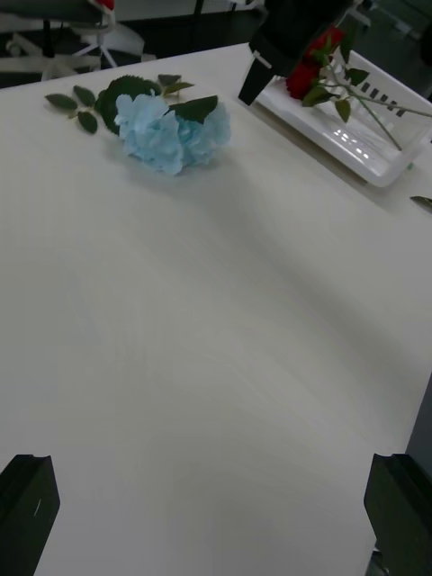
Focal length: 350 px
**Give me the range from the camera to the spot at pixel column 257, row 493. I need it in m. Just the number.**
0.323

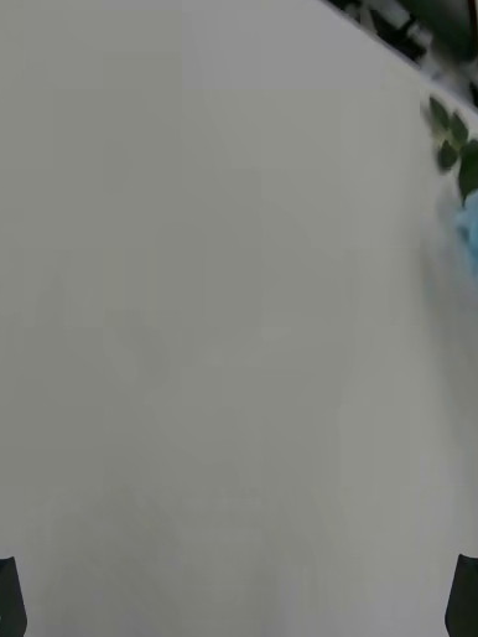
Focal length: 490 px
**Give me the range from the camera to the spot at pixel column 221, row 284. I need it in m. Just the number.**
0.316

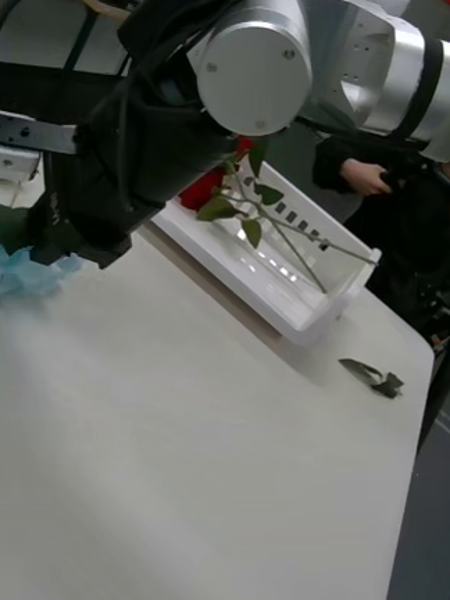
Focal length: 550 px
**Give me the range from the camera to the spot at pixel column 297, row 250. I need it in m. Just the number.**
0.959

